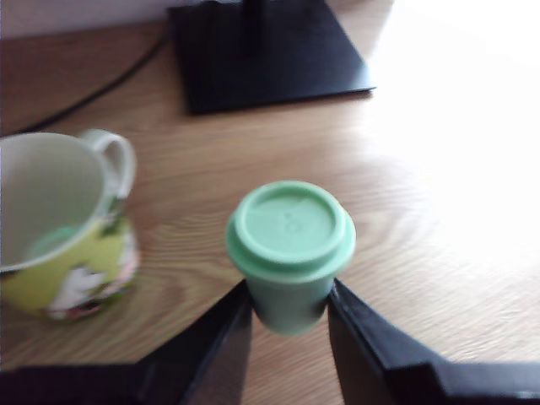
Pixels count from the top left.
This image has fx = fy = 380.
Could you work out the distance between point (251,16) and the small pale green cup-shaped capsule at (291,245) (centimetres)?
40.6 centimetres
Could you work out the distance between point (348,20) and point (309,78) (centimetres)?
14.1 centimetres
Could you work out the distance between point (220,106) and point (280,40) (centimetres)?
12.2 centimetres
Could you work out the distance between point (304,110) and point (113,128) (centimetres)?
16.7 centimetres
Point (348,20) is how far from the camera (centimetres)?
45.5 centimetres
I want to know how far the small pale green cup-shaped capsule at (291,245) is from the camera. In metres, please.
0.086 metres
